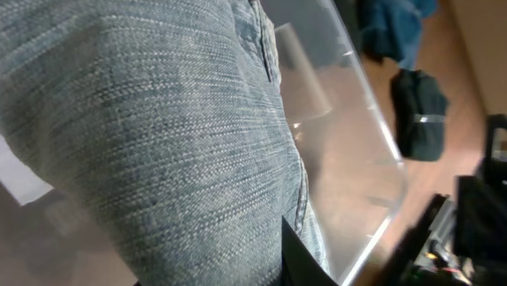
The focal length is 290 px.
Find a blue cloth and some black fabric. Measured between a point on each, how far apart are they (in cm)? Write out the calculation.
Blue cloth: pixel (398, 1), depth ≈ 45.8 cm
Black fabric: pixel (418, 98), depth ≈ 49.9 cm
Gap across the image ≈ 16.1 cm
Depth gap = 49.9 - 45.8 = 4.1 cm
Straight-line distance = √(gap across the image² + depth gap²) = √(16.1² + 4.1²) = 16.6 cm
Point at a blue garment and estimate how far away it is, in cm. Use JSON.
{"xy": [159, 161], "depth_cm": 6.4}
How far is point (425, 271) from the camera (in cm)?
43.0
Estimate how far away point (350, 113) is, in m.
0.44
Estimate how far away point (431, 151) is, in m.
0.51
